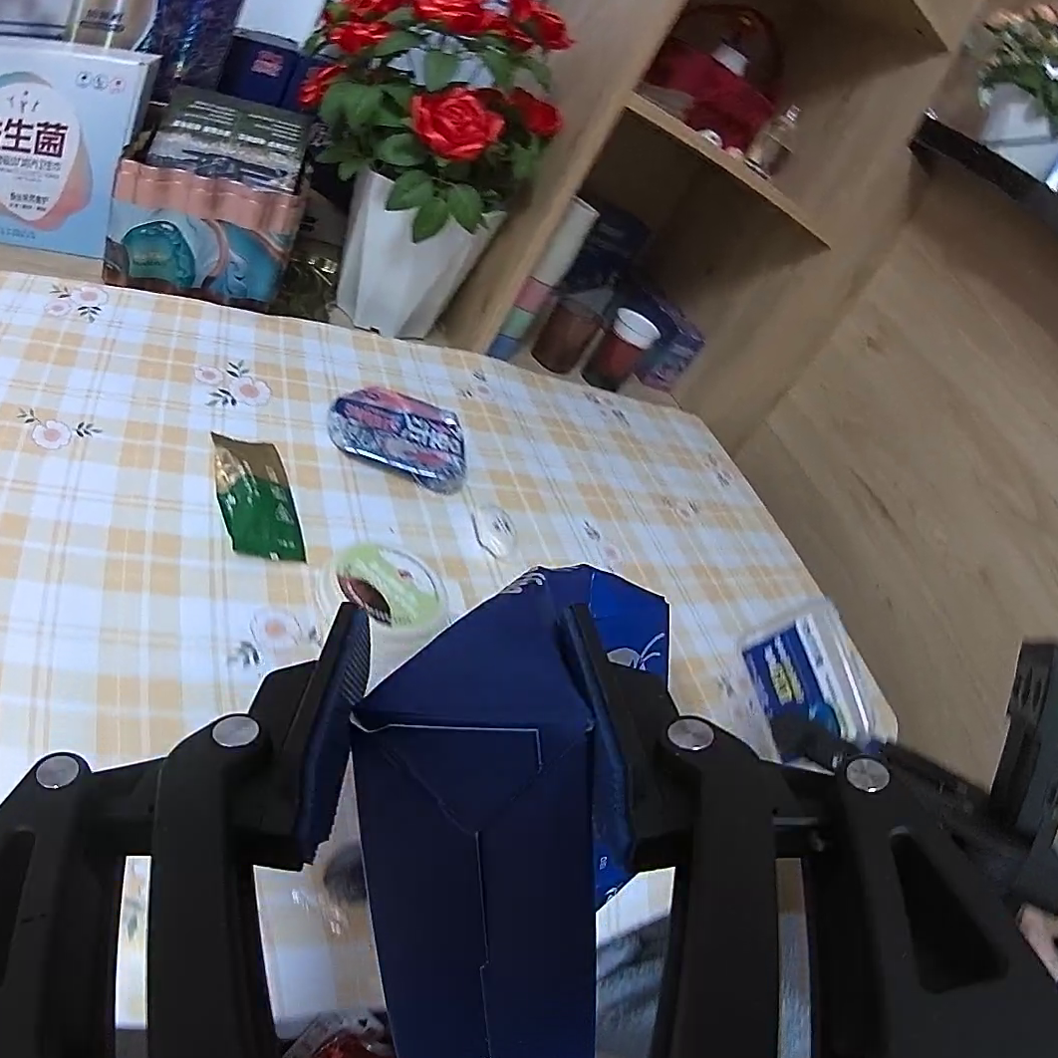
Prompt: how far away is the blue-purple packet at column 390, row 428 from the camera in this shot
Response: 20.2 inches

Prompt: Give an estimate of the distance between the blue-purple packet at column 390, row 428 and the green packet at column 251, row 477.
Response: 5.5 inches

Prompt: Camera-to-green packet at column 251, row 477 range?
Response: 16.1 inches

